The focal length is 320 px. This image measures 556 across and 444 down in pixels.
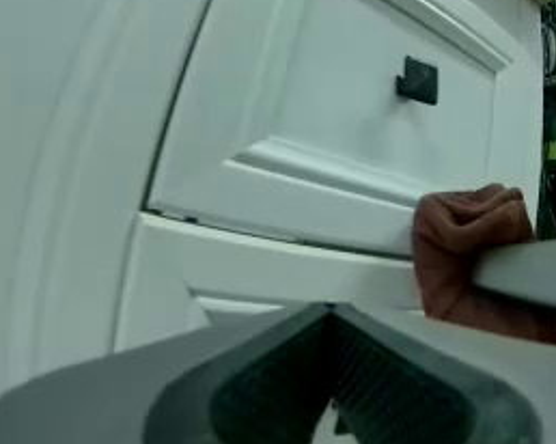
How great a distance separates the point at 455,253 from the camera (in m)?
0.17

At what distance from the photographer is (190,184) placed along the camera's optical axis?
15.7 centimetres

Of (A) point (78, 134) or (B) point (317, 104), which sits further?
(B) point (317, 104)

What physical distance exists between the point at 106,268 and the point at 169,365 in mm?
91

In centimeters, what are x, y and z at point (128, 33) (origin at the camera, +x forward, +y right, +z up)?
(13.7, -7.7, 8.9)

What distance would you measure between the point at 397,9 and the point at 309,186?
0.488 ft

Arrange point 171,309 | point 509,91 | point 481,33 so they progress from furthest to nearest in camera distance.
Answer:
1. point 509,91
2. point 481,33
3. point 171,309

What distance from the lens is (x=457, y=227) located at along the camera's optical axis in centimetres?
16.2

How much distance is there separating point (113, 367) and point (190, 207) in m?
0.09

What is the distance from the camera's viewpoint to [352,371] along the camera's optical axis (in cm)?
10.4

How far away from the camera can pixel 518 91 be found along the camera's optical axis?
245 mm

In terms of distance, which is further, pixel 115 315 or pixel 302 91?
pixel 302 91

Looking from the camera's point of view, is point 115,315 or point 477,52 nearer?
point 115,315

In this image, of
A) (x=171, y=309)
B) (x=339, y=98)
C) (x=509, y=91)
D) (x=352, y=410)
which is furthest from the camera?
(x=509, y=91)

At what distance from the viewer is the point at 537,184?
272mm

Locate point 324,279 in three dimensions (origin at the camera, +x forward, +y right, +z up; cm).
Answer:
(18.9, 2.6, -3.3)

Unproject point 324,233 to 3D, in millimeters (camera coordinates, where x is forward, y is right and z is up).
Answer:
(186, 26, -7)

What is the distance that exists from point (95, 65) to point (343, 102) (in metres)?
0.14

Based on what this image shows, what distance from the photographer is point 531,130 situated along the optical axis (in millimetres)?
260

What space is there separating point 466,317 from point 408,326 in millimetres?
98

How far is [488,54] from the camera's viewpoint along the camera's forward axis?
22.0cm

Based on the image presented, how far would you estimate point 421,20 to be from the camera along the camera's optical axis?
0.644ft

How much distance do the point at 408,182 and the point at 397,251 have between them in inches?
1.86
